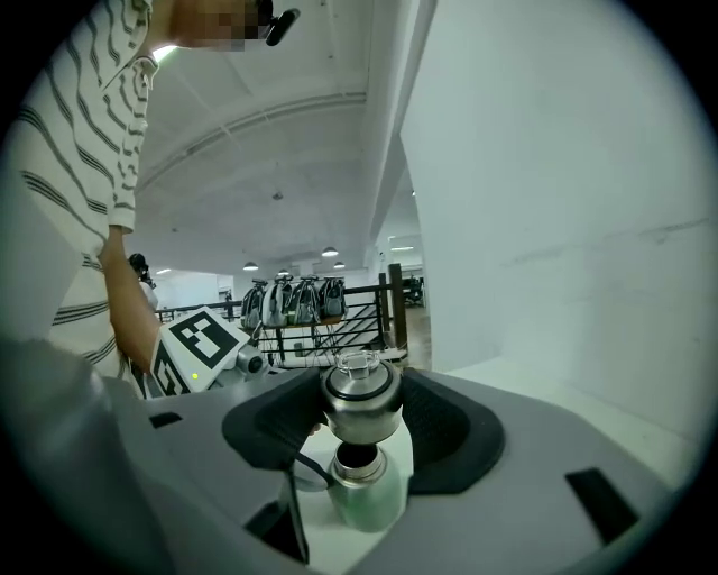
The difference in camera distance, point (481, 358) minus the steel lid at (359, 405), is 46 centimeters.
Measured in 3D, the distance from point (490, 318) to point (357, 425) is 61 centimeters.
From the look of it, point (502, 173) is 33 centimeters from the camera.
